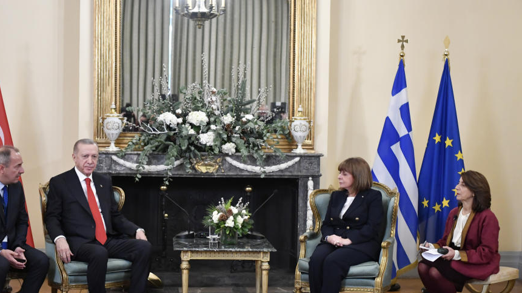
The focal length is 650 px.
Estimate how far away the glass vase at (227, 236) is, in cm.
483.6
